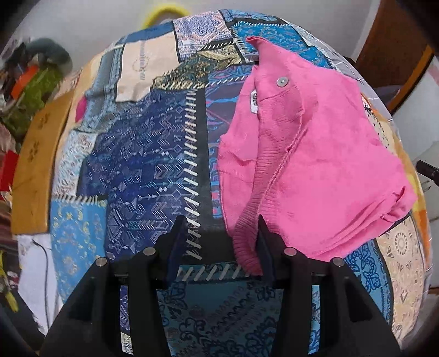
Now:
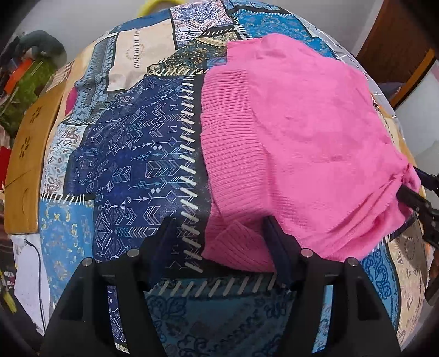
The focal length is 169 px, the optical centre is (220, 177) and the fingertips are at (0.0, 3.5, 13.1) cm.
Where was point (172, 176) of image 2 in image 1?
[177, 177]
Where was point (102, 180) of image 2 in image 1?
[115, 181]
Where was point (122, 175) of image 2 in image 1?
[134, 177]
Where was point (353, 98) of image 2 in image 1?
[345, 105]
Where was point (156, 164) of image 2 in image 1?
[164, 167]
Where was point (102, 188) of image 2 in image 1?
[115, 189]
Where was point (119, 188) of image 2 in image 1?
[131, 188]
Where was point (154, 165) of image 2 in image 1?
[162, 168]
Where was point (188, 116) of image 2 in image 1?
[191, 127]
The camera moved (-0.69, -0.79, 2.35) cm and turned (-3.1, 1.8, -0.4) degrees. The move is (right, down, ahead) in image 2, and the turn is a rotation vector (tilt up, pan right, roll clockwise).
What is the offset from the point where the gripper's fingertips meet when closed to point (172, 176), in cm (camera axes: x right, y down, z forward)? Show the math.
In image 1: (177, 177)
Lens distortion: small
Corrected for the turn = (177, 177) rotated by (3.1, -1.8, 0.4) degrees = (171, 167)
Parallax in y = 167 - 176 = -9 px, too small to triangulate
Depth ≈ 13.8 cm
Right of the camera = (x - centre x) * depth / focal length = (172 - 220) * 13.8 / 169 = -3.9 cm
Down from the camera = (y - centre y) * depth / focal length = (176 - 177) * 13.8 / 169 = -0.1 cm
From the fingertips = (right, down, depth) - fingertips = (-3.9, -0.1, 13.8) - (0.0, 3.5, 13.1) = (-3.9, -3.6, 0.7) cm
Between the fingers? no
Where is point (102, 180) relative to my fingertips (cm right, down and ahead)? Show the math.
In image 1: (115, 181)
Lens distortion: too large to triangulate
Depth ≈ 14.9 cm
Right of the camera ≈ -12.6 cm
Down from the camera ≈ 0.3 cm
From the fingertips = (right, down, depth) - fingertips = (-12.6, 0.3, 14.9) - (0.0, 3.5, 13.1) = (-12.6, -3.2, 1.8) cm
Between the fingers? no
